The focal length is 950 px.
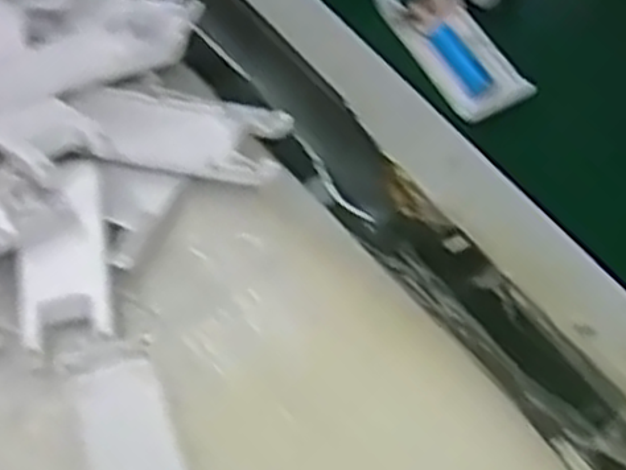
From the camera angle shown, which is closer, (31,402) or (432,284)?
(31,402)

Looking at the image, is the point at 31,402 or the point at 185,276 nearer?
the point at 31,402

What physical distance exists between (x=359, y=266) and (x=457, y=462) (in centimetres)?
9.5

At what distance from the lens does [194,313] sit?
40.8 centimetres

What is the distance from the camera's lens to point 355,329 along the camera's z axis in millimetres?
409

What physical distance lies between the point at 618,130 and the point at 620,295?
1.544 ft

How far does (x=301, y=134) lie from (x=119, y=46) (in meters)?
0.100

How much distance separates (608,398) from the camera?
40.6 centimetres

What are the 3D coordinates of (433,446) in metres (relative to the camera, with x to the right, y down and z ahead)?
(0.048, 0.085, 0.382)

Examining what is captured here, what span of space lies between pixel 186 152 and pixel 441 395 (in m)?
0.162

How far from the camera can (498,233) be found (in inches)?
18.02

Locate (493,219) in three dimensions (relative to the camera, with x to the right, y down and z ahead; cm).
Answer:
(8.8, -0.7, 46.2)

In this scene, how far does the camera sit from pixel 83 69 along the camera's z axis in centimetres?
46.0

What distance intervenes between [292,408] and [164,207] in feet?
0.381

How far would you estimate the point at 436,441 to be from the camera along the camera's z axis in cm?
38.4

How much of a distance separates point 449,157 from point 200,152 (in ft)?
0.417

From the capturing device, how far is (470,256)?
0.444 m

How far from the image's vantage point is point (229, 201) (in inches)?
17.33

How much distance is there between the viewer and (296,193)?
0.437m

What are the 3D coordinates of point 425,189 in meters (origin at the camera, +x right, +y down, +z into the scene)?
(0.056, -0.023, 0.470)

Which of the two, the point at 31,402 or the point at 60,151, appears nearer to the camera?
the point at 31,402
